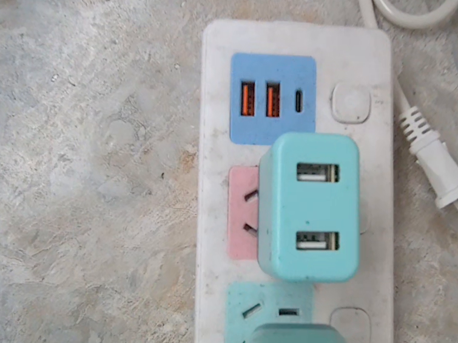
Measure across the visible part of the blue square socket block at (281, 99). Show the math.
Actual size ≈ 3.6 cm
Endpoints: (230, 98), (316, 100)
Apparent size = √((316 − 230)² + (100 − 98)²) = 86 px
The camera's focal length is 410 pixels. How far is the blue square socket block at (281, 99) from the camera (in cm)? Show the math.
Distance from the camera = focal length × actual size ÷ apparent size = 410 × 3.6 ÷ 86 = 17.2 cm
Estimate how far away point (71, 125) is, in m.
0.19
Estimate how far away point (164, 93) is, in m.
0.20
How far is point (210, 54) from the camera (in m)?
0.17
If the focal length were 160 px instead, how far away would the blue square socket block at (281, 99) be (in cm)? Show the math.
Distance from the camera = focal length × actual size ÷ apparent size = 160 × 3.6 ÷ 86 = 6.7 cm
